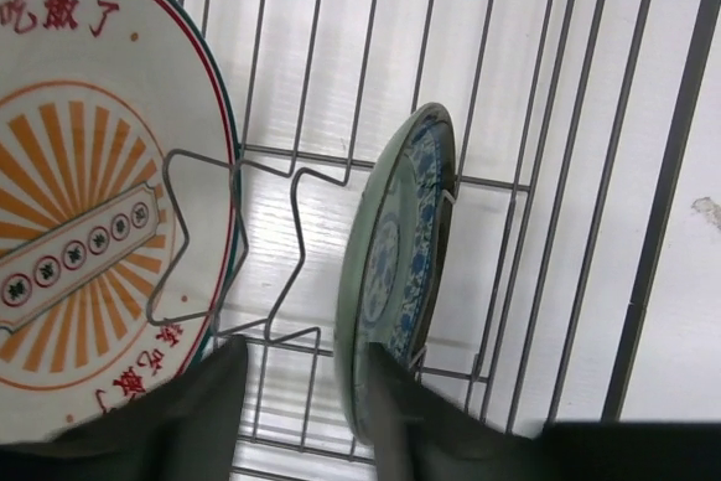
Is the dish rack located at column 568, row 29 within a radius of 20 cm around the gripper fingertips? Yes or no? No.
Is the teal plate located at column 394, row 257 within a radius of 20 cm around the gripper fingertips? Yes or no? Yes.
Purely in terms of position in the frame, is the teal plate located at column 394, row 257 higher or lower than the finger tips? Higher.
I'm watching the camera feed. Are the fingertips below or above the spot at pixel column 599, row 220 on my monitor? Below.
